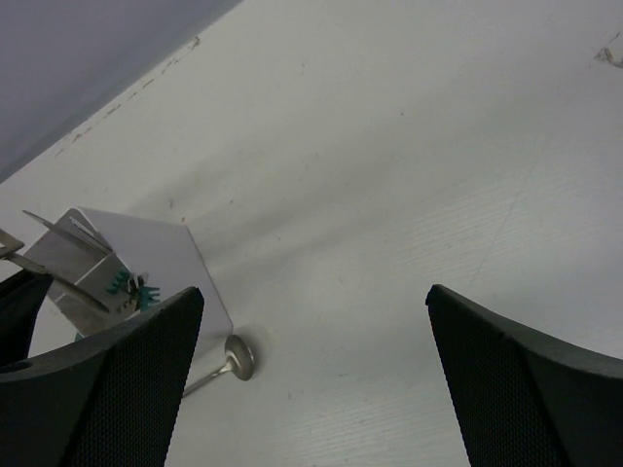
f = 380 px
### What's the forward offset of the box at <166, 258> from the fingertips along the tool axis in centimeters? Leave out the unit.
14.9

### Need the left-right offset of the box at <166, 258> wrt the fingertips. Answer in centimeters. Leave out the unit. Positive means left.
+15.2

